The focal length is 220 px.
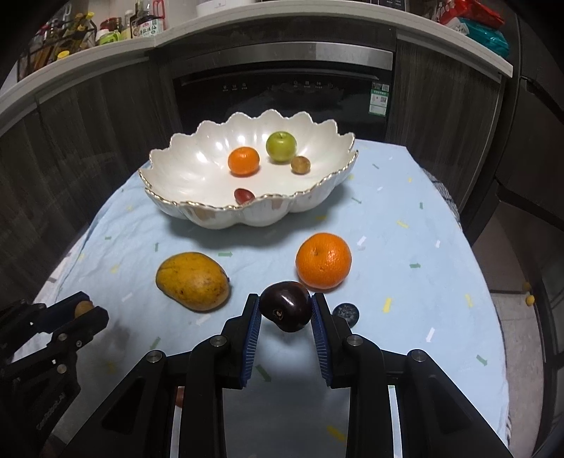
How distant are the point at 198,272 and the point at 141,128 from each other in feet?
1.794

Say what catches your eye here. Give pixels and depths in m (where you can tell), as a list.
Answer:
- mango (193,280): 0.155 m
- scalloped white bowl (183,169): 0.299 m
- orange (323,260): 0.163 m
- dark plum (286,305): 0.106 m
- blueberry (345,313)

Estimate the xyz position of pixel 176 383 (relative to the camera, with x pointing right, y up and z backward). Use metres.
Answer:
(-0.042, -0.055, -0.063)

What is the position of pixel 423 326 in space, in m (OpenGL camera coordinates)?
(0.117, -0.071, -0.147)

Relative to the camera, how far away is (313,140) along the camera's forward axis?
320mm

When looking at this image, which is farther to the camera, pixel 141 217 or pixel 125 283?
pixel 141 217

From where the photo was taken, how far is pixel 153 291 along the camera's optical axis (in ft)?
0.598

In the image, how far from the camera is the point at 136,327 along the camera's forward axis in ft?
0.505

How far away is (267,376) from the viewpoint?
133 millimetres

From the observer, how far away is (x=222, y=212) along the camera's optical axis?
174 mm

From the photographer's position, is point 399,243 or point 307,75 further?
point 307,75

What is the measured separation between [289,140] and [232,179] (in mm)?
101

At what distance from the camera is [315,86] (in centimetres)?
41.5

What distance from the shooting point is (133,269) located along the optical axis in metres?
0.199

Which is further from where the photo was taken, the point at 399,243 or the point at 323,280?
the point at 399,243

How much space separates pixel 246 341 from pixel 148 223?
0.245m

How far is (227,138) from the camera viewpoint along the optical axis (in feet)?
1.127

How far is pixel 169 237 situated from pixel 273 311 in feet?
0.598
